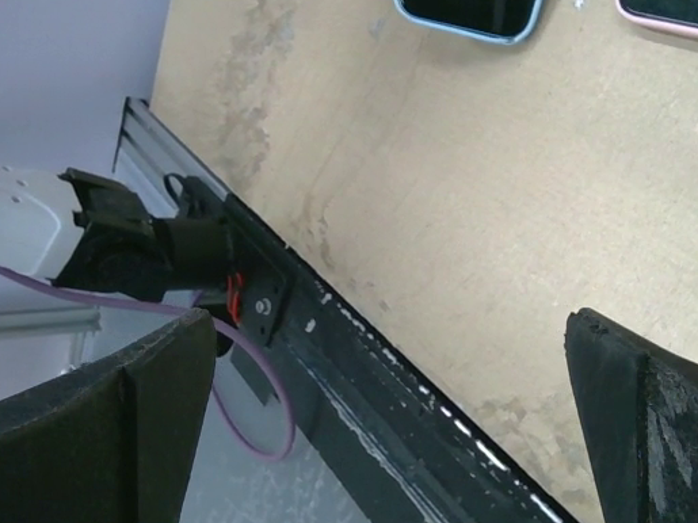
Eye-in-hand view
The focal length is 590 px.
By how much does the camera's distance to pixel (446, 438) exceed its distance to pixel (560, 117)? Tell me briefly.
Seen from the camera, pixel (446, 438) lies further off than pixel (560, 117) by about 6.1 centimetres.
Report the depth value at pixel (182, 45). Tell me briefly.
From the viewpoint of this photo, pixel (182, 45) is 62.4 centimetres away.
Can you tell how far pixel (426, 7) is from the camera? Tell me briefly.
Looking through the camera, pixel (426, 7) is about 34.6 centimetres away.
